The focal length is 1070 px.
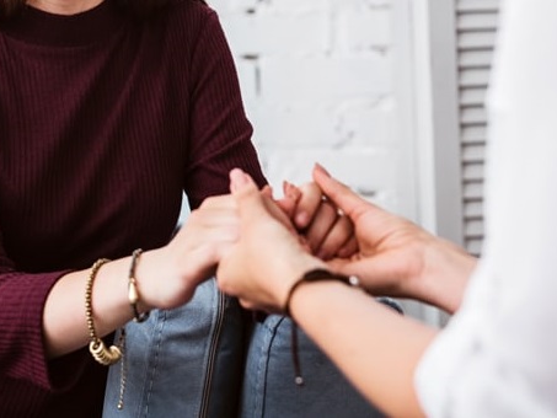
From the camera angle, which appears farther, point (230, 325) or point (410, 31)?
point (410, 31)

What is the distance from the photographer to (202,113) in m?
1.32

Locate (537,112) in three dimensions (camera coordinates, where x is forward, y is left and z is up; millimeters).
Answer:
(550, -132, 49)

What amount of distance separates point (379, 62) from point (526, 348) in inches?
46.8

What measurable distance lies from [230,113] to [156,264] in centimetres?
38

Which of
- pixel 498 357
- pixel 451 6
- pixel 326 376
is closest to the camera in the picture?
pixel 498 357

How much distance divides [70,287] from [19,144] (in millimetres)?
240

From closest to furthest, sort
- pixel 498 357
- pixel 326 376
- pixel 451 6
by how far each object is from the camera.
pixel 498 357 < pixel 326 376 < pixel 451 6

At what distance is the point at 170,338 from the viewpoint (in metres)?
1.19

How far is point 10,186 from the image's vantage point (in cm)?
120

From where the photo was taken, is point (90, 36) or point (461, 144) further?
point (461, 144)

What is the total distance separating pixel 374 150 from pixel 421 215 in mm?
128

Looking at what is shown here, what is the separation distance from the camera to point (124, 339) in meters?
1.20

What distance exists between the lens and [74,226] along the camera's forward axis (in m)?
1.23

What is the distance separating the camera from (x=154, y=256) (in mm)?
1010

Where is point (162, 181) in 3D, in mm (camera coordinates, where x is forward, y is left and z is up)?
(1280, 139, 33)

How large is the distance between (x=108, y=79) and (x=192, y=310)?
0.31 m

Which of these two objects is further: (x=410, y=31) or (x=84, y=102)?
(x=410, y=31)

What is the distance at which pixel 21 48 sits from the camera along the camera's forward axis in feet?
4.08

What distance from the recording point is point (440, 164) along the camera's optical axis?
1.63 m

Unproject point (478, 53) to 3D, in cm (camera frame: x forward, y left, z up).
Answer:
(163, -30, 23)

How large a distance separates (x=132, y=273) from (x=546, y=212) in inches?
21.7

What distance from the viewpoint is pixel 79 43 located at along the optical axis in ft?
4.20
